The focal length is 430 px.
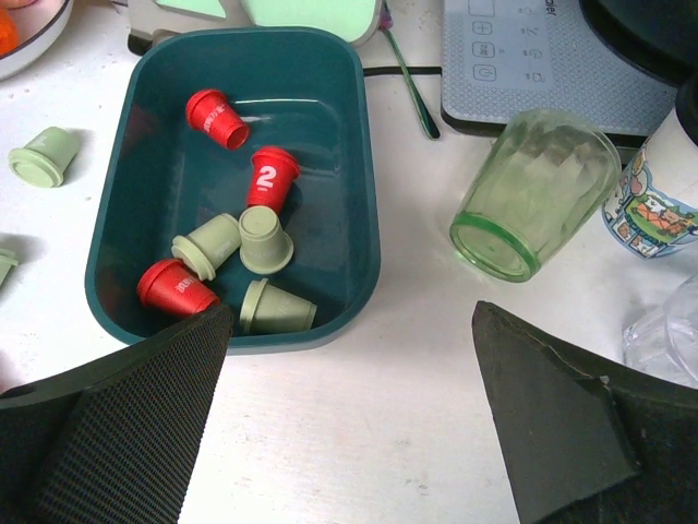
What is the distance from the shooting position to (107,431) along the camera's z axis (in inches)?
2.99

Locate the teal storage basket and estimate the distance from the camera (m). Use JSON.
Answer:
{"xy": [365, 176], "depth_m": 0.265}

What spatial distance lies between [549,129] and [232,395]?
259 millimetres

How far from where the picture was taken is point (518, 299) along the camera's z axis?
30.0 cm

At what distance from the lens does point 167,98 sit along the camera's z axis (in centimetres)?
33.2

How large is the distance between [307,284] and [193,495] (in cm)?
14.4

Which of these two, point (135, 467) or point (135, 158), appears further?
point (135, 158)

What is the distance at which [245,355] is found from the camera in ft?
0.917

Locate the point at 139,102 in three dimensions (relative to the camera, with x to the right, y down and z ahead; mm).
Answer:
(-149, -114, 296)

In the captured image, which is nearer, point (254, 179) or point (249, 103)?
point (254, 179)

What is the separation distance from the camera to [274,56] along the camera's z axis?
0.333 metres

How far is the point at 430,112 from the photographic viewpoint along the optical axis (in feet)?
1.218

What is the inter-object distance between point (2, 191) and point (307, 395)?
292mm

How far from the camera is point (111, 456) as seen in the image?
7.7 centimetres

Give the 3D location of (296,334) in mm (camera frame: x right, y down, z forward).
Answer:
(-29, 36, 222)

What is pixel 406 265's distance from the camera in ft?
1.019

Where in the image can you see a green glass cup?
(534, 197)

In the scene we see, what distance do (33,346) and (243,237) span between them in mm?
160

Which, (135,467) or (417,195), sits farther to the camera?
(417,195)
